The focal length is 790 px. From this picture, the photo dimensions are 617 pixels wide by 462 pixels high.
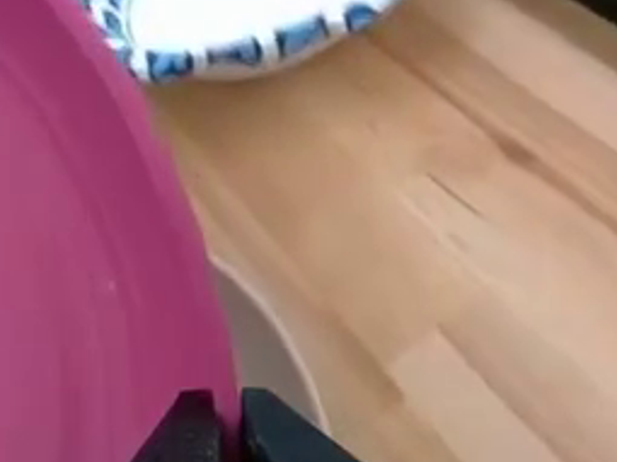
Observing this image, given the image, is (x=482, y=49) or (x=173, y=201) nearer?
(x=173, y=201)

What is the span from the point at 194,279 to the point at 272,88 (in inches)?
10.17

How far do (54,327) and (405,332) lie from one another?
17.1cm

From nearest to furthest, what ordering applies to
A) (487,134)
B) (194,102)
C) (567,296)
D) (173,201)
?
(173,201) → (567,296) → (487,134) → (194,102)

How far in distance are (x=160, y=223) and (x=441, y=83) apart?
0.245 m

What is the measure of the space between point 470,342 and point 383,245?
4.9cm

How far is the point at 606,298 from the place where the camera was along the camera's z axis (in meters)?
0.272

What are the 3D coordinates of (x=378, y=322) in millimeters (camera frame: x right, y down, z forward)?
(23, 33, 283)

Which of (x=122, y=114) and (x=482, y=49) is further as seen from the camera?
(x=482, y=49)

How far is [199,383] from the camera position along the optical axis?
0.110 m

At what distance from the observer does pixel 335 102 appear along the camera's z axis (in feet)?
1.129

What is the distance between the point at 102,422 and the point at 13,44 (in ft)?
0.205

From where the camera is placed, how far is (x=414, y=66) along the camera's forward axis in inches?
13.60

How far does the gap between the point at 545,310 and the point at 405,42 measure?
0.139 meters

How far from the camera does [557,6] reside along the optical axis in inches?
13.65

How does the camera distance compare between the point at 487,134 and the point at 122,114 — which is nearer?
the point at 122,114

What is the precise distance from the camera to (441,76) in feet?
1.116

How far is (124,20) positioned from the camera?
38.1 centimetres

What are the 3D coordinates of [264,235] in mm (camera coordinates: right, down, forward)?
(-19, 2, 314)

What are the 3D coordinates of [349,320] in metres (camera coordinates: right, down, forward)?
(0.013, 0.032, 0.285)

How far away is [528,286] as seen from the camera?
0.280 metres

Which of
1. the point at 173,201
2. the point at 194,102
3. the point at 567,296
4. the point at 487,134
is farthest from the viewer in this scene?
the point at 194,102

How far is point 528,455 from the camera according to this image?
24.8cm
